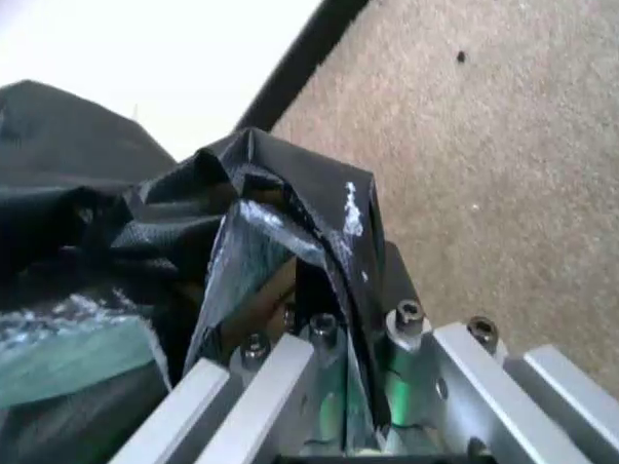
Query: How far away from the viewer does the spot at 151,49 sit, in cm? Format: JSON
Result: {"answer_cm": 46.0}
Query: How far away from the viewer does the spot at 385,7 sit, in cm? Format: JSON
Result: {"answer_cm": 44.6}
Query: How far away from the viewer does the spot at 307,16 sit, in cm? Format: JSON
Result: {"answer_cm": 47.1}
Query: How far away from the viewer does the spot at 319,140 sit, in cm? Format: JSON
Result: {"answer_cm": 47.7}
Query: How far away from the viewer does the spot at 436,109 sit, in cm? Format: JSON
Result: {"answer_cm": 35.0}
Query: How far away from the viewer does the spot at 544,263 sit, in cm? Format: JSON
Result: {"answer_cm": 24.1}
